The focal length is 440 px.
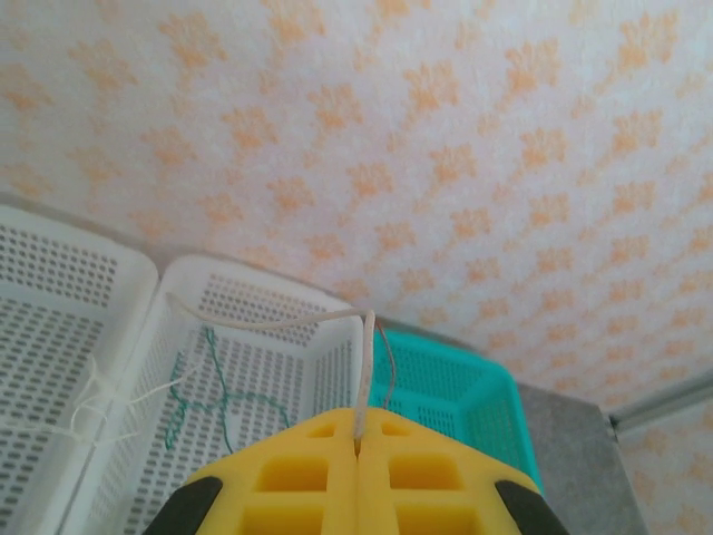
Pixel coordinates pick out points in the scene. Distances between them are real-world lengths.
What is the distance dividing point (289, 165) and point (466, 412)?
48.8 centimetres

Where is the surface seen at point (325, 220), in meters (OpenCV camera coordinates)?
(-0.031, -0.060, 0.547)

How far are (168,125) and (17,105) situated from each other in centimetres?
14.9

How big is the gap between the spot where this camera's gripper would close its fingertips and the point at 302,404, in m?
0.538

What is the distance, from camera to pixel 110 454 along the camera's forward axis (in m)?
0.386

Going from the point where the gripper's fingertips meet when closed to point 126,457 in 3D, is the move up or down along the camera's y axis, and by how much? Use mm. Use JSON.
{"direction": "down", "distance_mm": 157}

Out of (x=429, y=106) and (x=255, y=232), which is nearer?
(x=429, y=106)

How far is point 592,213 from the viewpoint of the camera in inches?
20.90

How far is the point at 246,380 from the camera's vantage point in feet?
1.927

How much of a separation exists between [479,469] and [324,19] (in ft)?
1.301

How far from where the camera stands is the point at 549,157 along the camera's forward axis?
1.554 feet

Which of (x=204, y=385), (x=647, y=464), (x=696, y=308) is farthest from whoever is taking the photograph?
(x=647, y=464)

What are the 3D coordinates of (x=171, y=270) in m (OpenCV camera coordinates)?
(-0.215, 0.002, 0.521)

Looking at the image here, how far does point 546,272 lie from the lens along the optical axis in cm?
61.3

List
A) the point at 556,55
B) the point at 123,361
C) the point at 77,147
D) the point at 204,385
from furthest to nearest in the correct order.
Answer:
the point at 204,385 → the point at 77,147 → the point at 123,361 → the point at 556,55

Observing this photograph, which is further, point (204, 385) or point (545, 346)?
point (545, 346)

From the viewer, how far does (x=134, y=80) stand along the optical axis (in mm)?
418

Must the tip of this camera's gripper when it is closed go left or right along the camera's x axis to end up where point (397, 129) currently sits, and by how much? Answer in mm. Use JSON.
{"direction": "right", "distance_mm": 46}

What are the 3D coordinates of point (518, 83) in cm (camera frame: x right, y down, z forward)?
(15.9, -17.6, 41.3)

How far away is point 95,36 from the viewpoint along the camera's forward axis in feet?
1.276

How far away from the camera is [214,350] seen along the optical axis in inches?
23.33

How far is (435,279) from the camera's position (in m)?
0.628

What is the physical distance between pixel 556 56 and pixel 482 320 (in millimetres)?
412

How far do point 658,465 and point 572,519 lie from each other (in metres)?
0.294

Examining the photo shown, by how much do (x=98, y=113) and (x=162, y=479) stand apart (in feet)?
1.292

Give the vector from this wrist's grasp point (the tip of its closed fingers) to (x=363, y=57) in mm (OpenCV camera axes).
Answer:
(10, -228, 305)

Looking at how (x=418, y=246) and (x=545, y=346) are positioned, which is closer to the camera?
(x=418, y=246)
